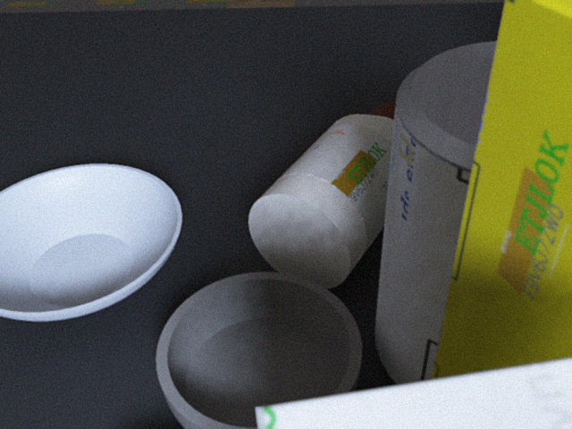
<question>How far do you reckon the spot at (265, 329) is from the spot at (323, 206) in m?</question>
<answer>0.054</answer>
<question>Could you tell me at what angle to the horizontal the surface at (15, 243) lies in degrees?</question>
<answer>37</answer>
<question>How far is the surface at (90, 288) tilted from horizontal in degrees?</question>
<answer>0</answer>
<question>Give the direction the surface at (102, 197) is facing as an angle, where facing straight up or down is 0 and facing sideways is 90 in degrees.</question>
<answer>42</answer>
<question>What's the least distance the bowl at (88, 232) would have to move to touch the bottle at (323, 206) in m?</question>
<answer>0.028</answer>
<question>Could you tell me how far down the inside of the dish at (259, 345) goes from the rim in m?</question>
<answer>0.019</answer>
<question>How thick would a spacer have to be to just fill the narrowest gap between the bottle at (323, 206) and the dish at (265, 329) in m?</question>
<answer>0.014</answer>
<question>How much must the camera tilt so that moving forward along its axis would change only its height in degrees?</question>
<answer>50</answer>
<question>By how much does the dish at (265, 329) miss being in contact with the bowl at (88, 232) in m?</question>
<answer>0.018</answer>
